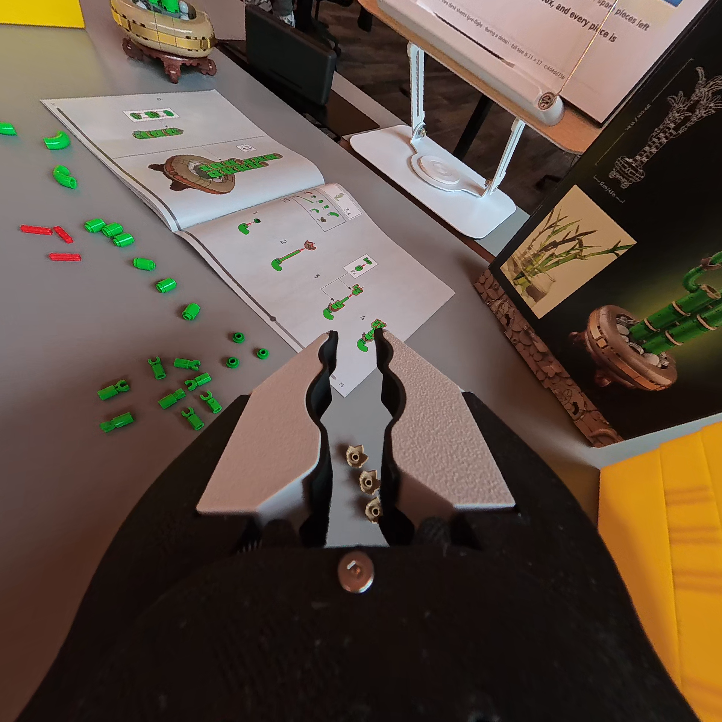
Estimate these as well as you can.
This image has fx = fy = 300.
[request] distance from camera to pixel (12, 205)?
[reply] Roughly 216 mm.
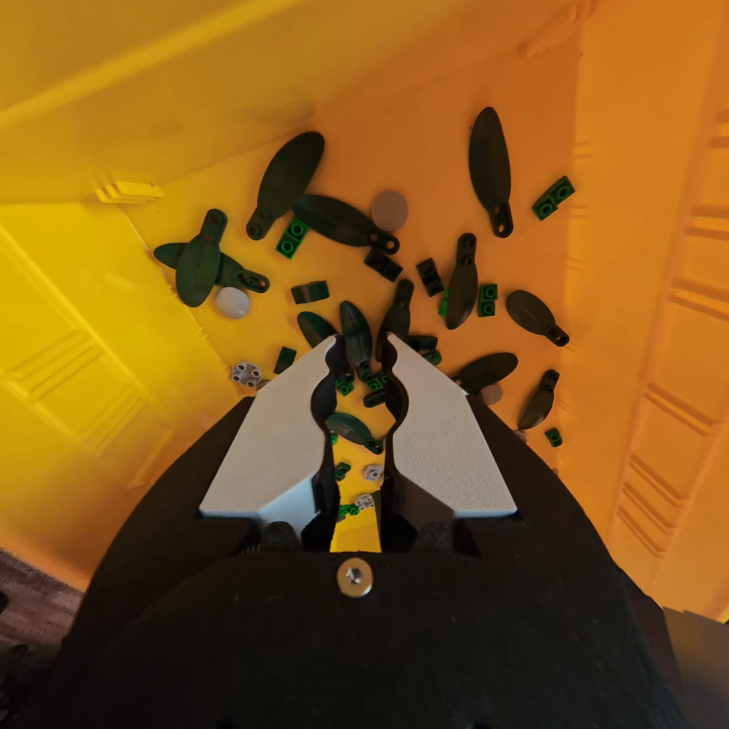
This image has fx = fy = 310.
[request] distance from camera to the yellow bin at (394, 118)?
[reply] Roughly 115 mm.
